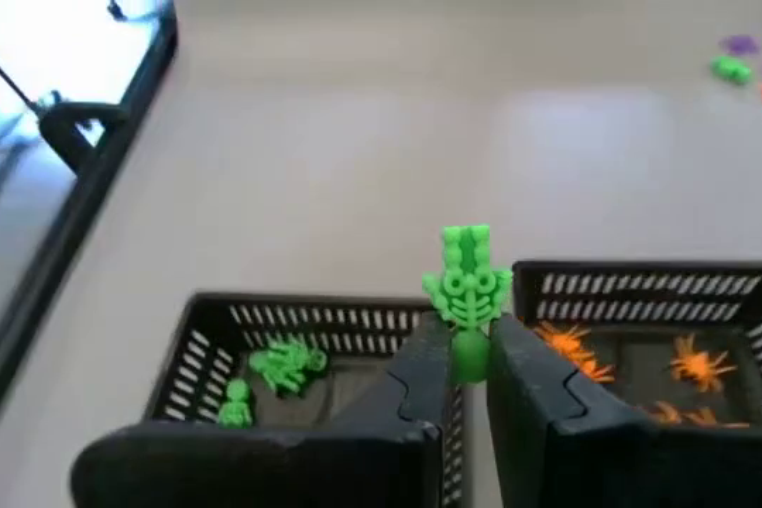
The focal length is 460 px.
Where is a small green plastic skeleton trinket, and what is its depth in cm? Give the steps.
Position in the image: (469, 294)
Endpoints: (427, 293), (501, 312)
Apparent span = √((501 - 427)² + (312 - 293)²) = 76 px
Actual span ≈ 1.7 cm
Distance from the camera = focal length · actual span / apparent span = 460 · 1.7 / 76 = 10.3 cm
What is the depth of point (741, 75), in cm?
41.7
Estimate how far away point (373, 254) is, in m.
0.338
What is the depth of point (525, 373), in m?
0.074
